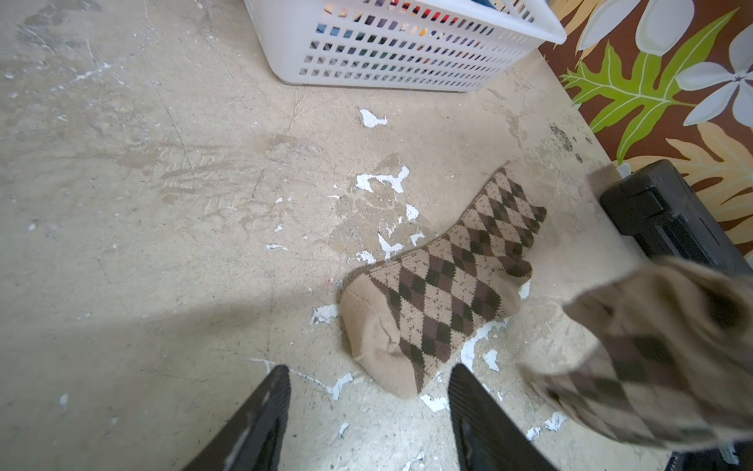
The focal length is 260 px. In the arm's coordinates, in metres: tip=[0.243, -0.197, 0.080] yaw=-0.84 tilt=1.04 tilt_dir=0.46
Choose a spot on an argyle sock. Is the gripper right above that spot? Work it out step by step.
Argyle sock: pixel (414, 306)
Spot straight below the gripper: (321, 384)
Gap right in the picture ≈ 0.062 m
Gap up in the picture ≈ 0.047 m
Picture right, in the arm's axes = (cos(yaw), sin(yaw)) = (cos(-0.84), sin(-0.84)) = (0.667, -0.745)
Picture up, in the arm's axes = (-sin(yaw), cos(yaw)) = (0.745, 0.667)
Move = gap right × picture right + gap up × picture up = 0.062 × (0.667, -0.745) + 0.047 × (0.745, 0.667) = (0.076, -0.015) m
Target = tip + move = (0.243, -0.197) + (0.076, -0.015) = (0.319, -0.212) m
Distance to move = √(0.076² + (-0.015)²) = 0.077 m
Lined up (within 0.02 m)? 0.077 ≥ 0.02, so no
